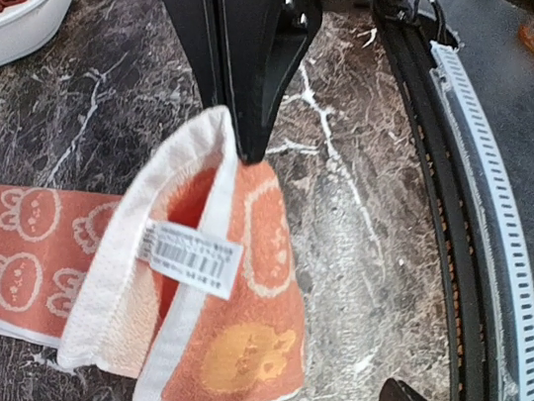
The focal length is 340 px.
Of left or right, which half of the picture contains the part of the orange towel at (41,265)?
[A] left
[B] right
[A] left
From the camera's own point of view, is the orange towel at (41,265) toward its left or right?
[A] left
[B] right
[A] left
